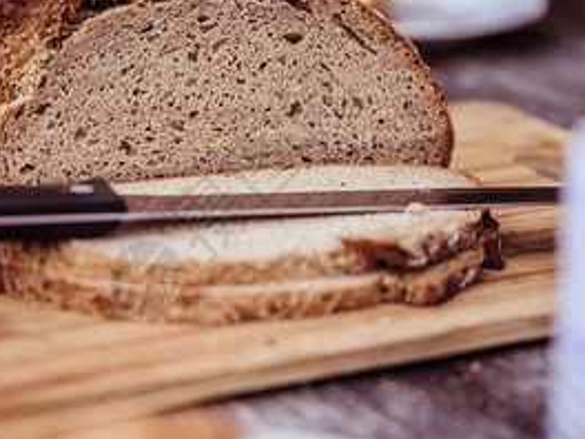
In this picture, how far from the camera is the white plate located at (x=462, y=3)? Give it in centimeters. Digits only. 95.0
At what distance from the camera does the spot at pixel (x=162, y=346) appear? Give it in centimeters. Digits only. 53.9
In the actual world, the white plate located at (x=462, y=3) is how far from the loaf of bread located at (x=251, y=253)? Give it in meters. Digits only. 0.414
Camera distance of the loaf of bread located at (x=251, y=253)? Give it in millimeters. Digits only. 569
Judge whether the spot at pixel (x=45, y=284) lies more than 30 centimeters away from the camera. Yes
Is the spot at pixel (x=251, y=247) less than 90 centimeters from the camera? Yes
